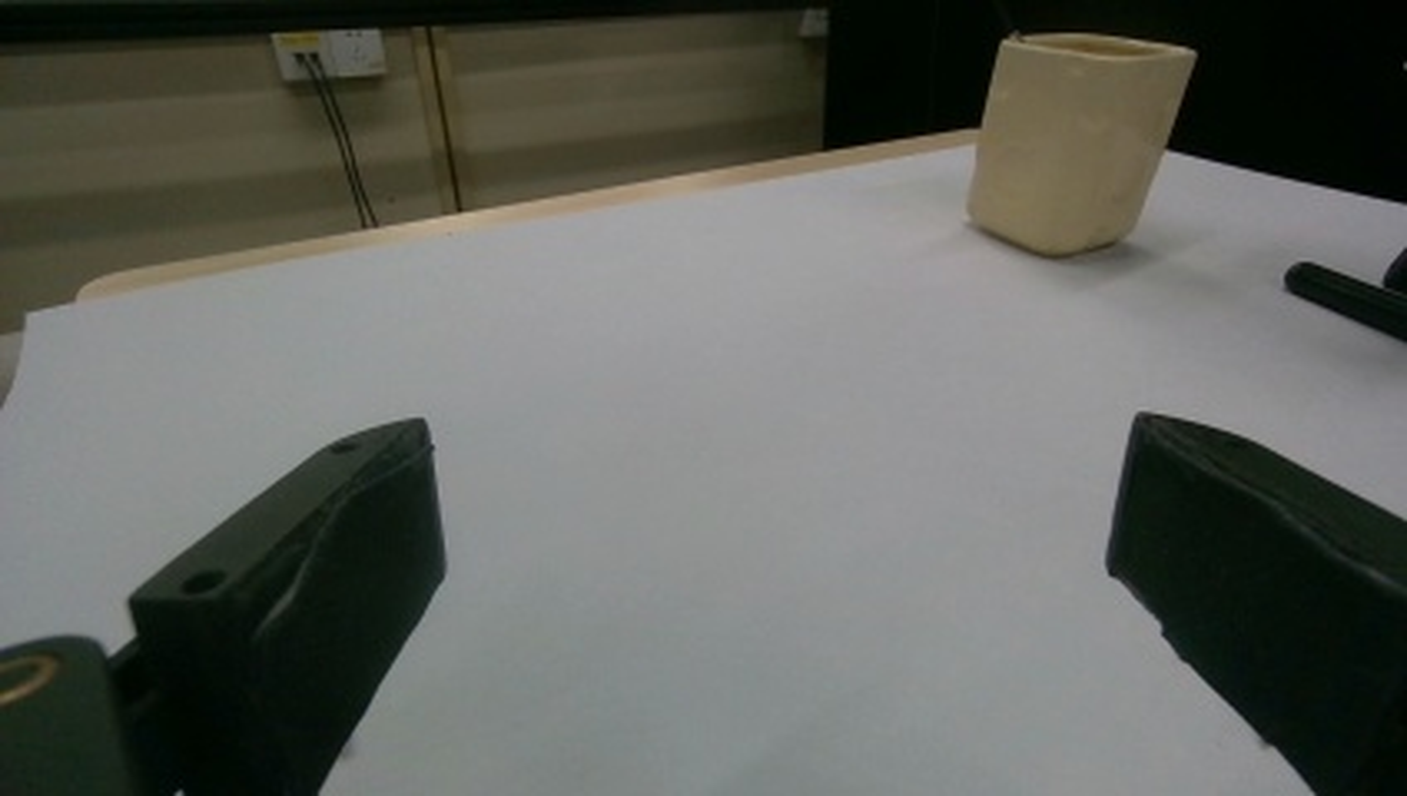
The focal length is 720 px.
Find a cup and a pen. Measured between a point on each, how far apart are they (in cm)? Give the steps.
Cup: at (1086, 91), depth ≈ 36.7 cm
Pen: at (1335, 296), depth ≈ 36.5 cm
Difference across the image ≈ 16.5 cm
Depth difference = 36.7 - 36.5 = 0.2 cm
Straight-line distance = sqrt(difference across the image^2 + depth difference^2) = sqrt(16.5^2 + 0.2^2) = 16.5 cm
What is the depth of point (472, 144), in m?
1.45
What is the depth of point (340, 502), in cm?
7.1
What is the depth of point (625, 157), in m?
1.63
